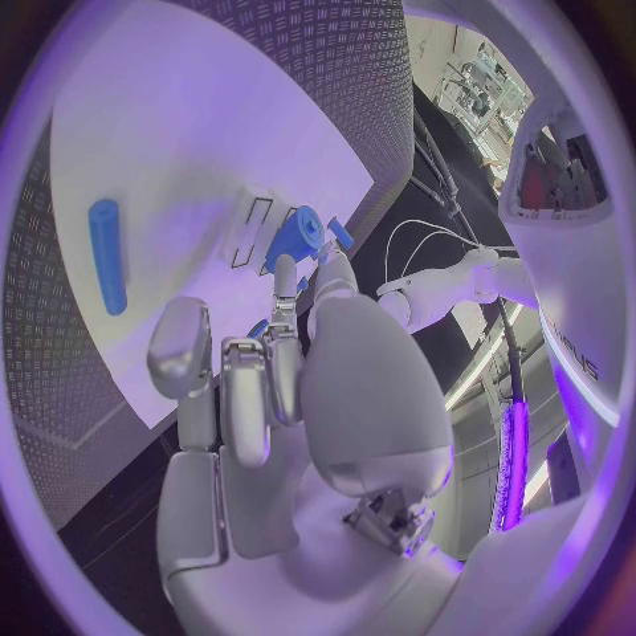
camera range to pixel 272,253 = 160 millimetres
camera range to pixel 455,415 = 2206 millimetres
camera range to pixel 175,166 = 61 millimetres
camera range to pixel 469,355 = 936 millimetres
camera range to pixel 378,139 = 190 millimetres
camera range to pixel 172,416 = 281 millimetres
